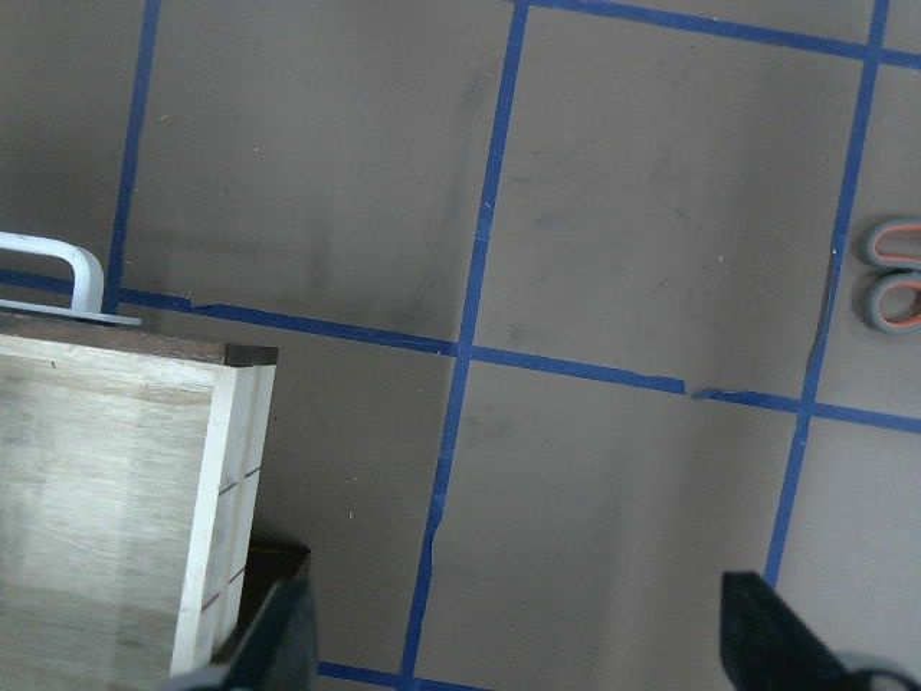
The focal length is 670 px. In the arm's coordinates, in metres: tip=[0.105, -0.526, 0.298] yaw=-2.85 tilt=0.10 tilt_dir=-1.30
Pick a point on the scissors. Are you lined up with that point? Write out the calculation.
Scissors: pixel (900, 259)
Going straight down, the gripper lands at: (484, 430)
Offset right in the image ≈ 0.280 m
Offset up in the image ≈ 0.110 m
Image right, in the arm's axes = (cos(yaw), sin(yaw)) = (cos(-2.85), sin(-2.85)) = (-0.958, -0.287)
Image up, in the arm's axes = (-sin(yaw), cos(yaw)) = (0.287, -0.958)
Move = offset right * image right + offset up * image up = 0.280 * (-0.958, -0.287) + 0.110 * (0.287, -0.958) = (-0.237, -0.186) m
Target = tip + move = (0.105, -0.526) + (-0.237, -0.186) = (-0.132, -0.712) m
Distance to move = sqrt((-0.237)^2 + (-0.186)^2) = 0.301 m
Lined up (within 0.02 m)? 0.301 >= 0.02, so no
